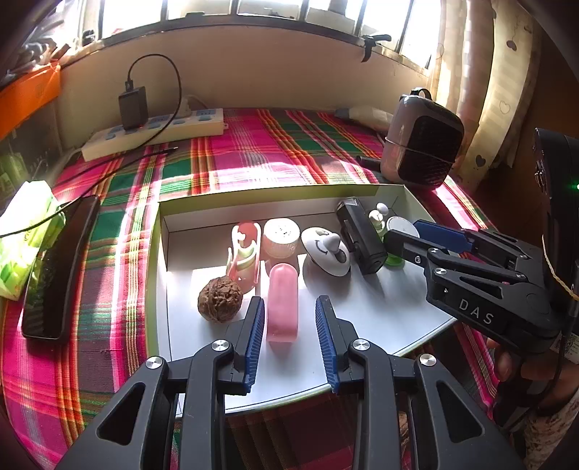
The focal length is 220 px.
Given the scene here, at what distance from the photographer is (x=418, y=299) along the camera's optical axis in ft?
0.551

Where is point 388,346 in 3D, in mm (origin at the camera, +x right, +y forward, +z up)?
(72, 139, -73)

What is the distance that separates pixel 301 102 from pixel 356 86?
0.484 ft

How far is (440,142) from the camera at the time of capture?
221 millimetres

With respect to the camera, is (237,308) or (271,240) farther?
(271,240)

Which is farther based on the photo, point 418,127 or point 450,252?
point 418,127

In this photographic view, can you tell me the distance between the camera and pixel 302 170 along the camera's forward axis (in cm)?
26.4

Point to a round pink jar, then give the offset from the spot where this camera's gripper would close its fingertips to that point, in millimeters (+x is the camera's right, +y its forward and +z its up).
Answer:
(280,240), offset (-6, 31, 38)

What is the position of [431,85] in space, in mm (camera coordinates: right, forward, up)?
(346, 353, 392)

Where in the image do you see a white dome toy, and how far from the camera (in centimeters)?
(326, 253), 15.6 centimeters

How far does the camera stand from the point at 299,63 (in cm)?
35.7

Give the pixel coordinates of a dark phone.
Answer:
(54, 271)

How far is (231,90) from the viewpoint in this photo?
365mm

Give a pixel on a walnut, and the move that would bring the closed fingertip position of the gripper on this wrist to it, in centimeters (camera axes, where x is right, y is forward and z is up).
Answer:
(220, 302), offset (-3.9, -1.0, 0.3)

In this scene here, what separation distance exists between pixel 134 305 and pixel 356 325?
0.531 feet

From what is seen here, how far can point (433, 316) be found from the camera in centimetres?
15.8

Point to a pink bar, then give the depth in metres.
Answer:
[282, 304], 0.126 metres

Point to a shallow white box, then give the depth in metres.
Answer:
(174, 221), 0.165 metres

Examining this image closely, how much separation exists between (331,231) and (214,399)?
0.172 metres

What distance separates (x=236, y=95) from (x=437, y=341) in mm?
515

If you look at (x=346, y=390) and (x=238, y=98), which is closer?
(x=346, y=390)

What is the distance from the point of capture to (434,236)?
163 mm

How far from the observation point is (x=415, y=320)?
15.5 cm
